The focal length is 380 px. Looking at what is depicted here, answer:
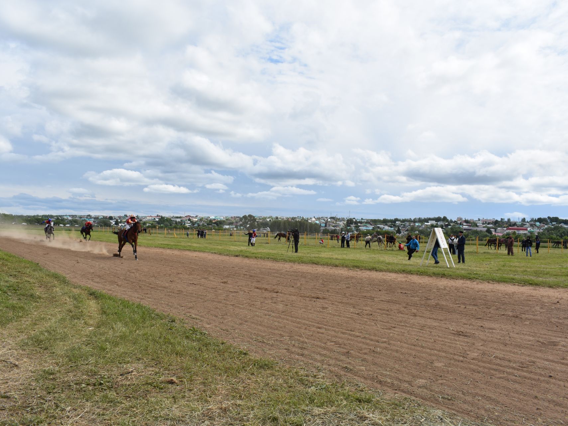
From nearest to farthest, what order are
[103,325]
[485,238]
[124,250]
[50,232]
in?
[103,325], [124,250], [50,232], [485,238]

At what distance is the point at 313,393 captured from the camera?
5014 millimetres

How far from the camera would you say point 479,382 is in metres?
5.64

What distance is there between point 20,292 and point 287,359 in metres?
7.91

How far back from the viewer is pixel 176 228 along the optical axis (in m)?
74.3

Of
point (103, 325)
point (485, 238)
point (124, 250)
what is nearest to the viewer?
point (103, 325)

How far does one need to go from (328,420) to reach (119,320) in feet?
17.1

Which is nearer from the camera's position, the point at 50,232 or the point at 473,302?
the point at 473,302

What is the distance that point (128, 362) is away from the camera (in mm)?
5677

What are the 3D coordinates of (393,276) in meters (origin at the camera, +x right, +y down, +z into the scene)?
(4.69, 2.73, 16.67)

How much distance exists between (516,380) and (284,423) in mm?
3756

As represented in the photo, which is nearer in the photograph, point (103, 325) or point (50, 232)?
point (103, 325)

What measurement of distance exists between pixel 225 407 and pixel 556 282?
625 inches

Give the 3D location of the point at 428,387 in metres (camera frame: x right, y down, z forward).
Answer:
(2.01, 2.43, 5.41)

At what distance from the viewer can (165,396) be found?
471 cm

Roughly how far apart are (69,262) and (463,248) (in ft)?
71.0

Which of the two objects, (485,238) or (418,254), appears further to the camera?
(485,238)

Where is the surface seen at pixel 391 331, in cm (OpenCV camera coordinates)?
(221, 247, 803)

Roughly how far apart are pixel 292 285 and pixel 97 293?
6.31 metres

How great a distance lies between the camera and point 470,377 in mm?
5806

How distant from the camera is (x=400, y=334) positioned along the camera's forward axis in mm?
7903

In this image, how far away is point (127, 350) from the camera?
6132 mm

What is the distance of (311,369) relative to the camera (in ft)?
19.3
